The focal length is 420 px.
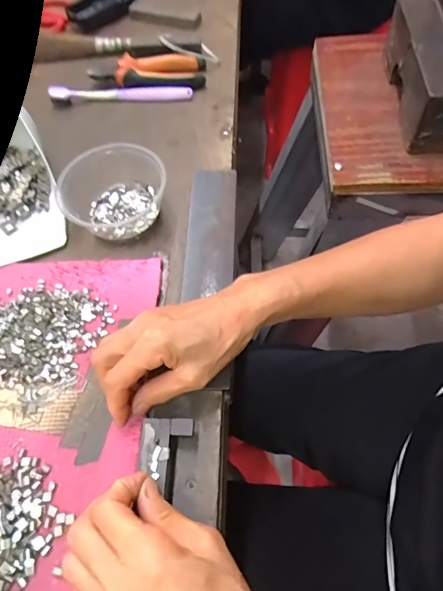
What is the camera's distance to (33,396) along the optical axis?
0.351 meters

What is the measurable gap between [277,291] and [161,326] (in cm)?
9.1

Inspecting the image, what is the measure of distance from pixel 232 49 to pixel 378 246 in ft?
1.330

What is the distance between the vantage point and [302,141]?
2.505 feet

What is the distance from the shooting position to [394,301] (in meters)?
0.349

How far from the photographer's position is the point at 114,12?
2.060ft

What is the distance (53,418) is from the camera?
34.4 cm

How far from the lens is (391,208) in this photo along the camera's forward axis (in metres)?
0.528

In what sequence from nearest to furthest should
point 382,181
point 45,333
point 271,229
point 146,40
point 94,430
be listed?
1. point 94,430
2. point 45,333
3. point 382,181
4. point 146,40
5. point 271,229

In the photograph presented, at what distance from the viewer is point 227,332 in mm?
304

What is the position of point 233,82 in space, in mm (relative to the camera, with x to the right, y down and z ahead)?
(16, -278, 546)

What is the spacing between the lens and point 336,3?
942mm

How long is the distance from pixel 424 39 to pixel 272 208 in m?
0.482

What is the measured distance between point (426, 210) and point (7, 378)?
50.7cm

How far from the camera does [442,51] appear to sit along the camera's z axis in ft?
1.582

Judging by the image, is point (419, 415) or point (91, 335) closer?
point (91, 335)

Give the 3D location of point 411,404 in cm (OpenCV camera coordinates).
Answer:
(19.8, 11.3, 43.4)

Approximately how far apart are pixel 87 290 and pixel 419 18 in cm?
50.7

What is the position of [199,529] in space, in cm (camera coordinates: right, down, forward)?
(-1.4, 14.4, 25.8)

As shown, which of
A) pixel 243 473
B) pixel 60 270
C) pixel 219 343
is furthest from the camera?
pixel 243 473

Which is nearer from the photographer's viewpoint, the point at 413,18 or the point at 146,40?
the point at 413,18

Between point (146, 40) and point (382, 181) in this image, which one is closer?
point (382, 181)

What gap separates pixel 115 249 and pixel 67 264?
5.0 centimetres
